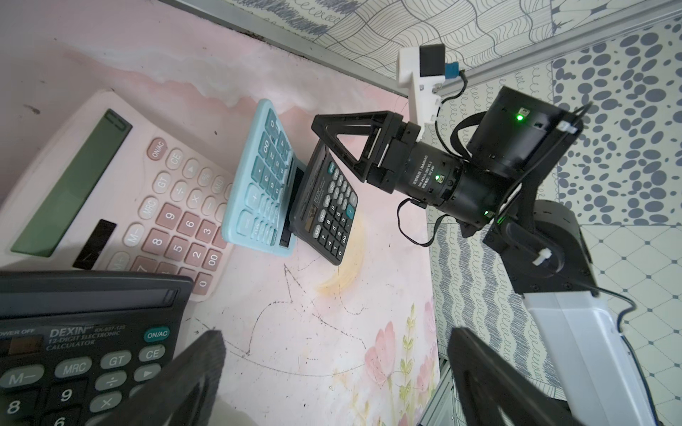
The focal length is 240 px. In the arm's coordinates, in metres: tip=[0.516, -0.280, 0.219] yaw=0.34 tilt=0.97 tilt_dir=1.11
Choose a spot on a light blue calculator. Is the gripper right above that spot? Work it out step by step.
Light blue calculator: pixel (271, 170)
Spot straight below the gripper: (194, 288)
Offset right in the image ≈ 0.044 m
Offset up in the image ≈ 0.102 m
Image right, in the arm's axes = (cos(yaw), sin(yaw)) = (cos(0.34), sin(0.34)) = (0.943, 0.333)
Image up, in the arm's axes = (-sin(yaw), cos(yaw)) = (-0.333, 0.943)
Move = offset right × image right + offset up × image up = 0.044 × (0.943, 0.333) + 0.102 × (-0.333, 0.943) = (0.008, 0.111) m
Goal = tip + move = (0.516, -0.280) + (0.008, 0.111) = (0.524, -0.169) m
Length of the move = √(0.008² + 0.111²) = 0.111 m
Lined up (within 0.02 m)? 0.111 ≥ 0.02, so no
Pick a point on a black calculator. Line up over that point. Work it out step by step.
Black calculator: pixel (325, 203)
Spot straight below the gripper: (194, 288)
Offset right in the image ≈ 0.145 m
Offset up in the image ≈ 0.088 m
Image right, in the arm's axes = (cos(yaw), sin(yaw)) = (cos(0.34), sin(0.34)) = (0.943, 0.333)
Image up, in the arm's axes = (-sin(yaw), cos(yaw)) = (-0.333, 0.943)
Move = offset right × image right + offset up × image up = 0.145 × (0.943, 0.333) + 0.088 × (-0.333, 0.943) = (0.107, 0.131) m
Goal = tip + move = (0.516, -0.280) + (0.107, 0.131) = (0.623, -0.149) m
Length of the move = √(0.107² + 0.131²) = 0.169 m
Lined up before the move (within 0.02 m)? 0.169 ≥ 0.02, so no
